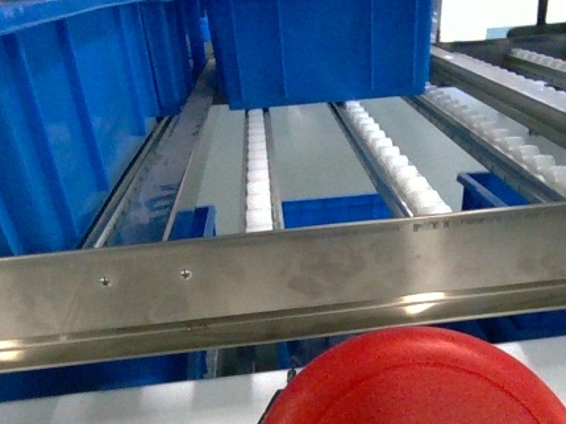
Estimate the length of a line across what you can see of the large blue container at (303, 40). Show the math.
Real span: about 31.3 cm
Edges: (215, 48), (429, 30)
Span in pixels = sqrt((429 - 215)^2 + (48 - 30)^2) = 215 px
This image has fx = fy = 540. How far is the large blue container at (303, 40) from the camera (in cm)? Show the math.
Depth = focal length * real span / span in pixels = 540 * 31.3 / 215 = 78.6 cm
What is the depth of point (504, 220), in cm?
38.5
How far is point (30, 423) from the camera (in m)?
0.465
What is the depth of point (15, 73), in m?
0.327
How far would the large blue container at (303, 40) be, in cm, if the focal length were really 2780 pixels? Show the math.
Depth = focal length * real span / span in pixels = 2780 * 31.3 / 215 = 404.7 cm
